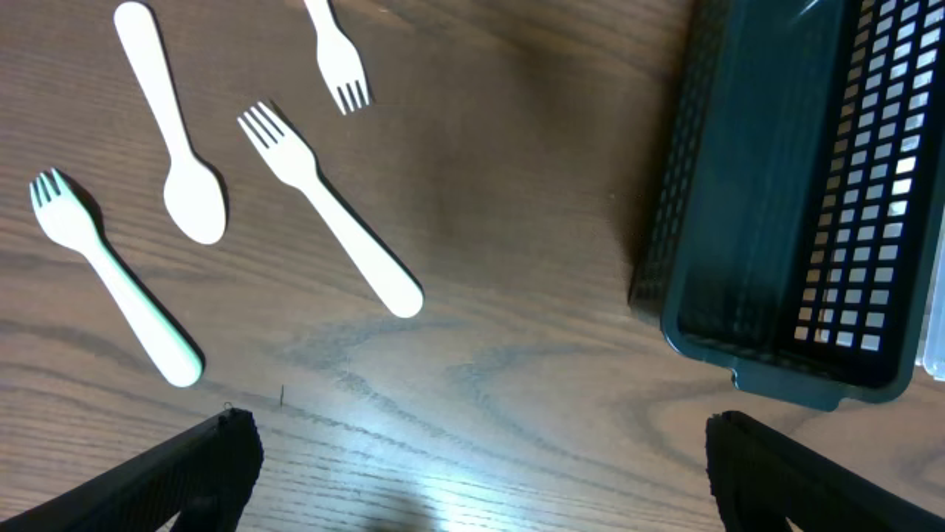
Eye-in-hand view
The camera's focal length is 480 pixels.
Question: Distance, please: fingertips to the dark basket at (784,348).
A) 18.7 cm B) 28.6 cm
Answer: B

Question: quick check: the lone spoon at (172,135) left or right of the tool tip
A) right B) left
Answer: B

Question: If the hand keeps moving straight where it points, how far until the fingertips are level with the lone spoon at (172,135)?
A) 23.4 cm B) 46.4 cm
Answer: A

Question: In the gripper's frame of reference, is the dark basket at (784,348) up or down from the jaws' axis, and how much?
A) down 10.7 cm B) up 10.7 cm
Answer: A

